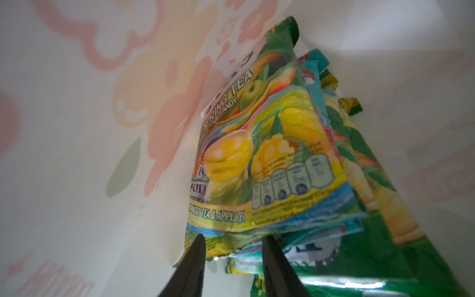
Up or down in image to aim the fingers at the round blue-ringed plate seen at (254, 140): can't see any round blue-ringed plate
